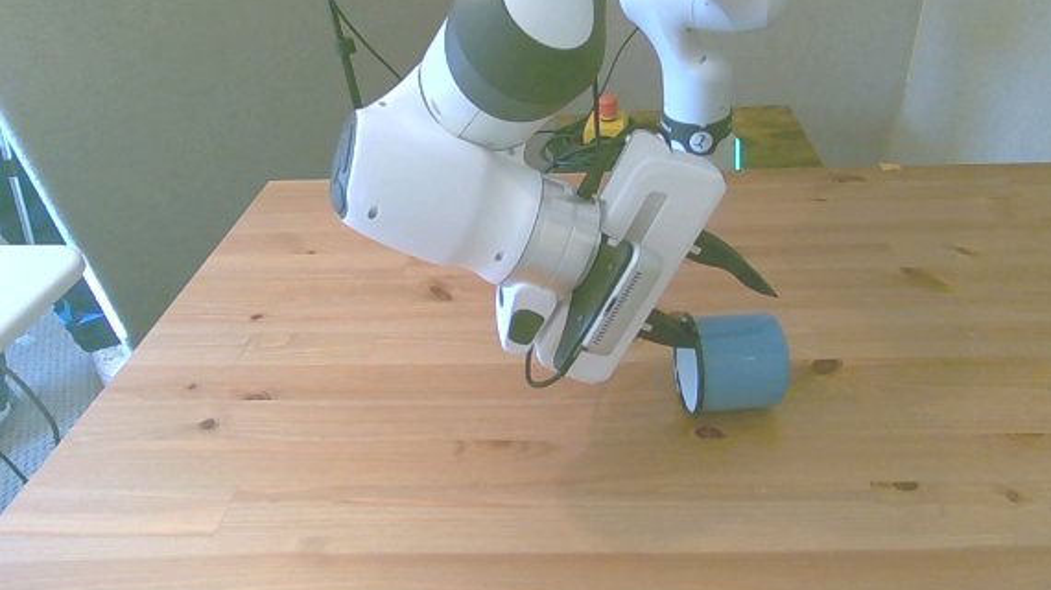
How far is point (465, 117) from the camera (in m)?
0.47
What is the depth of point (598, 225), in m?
0.50
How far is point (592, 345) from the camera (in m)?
0.56
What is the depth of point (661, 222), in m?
0.52
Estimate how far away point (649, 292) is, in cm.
54.2
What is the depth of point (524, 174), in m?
0.49
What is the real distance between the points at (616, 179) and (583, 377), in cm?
16.6
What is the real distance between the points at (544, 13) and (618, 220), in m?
0.16
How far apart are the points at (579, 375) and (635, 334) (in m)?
0.05
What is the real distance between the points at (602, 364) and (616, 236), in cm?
11.4
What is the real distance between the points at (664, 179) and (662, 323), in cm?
13.1
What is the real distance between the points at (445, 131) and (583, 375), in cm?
22.1
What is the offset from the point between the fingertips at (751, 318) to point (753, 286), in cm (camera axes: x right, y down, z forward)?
-0.5, -2.9, -2.9
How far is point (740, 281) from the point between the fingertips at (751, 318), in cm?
5.1
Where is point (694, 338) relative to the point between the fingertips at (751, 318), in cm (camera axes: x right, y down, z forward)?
-5.0, 1.4, -1.6
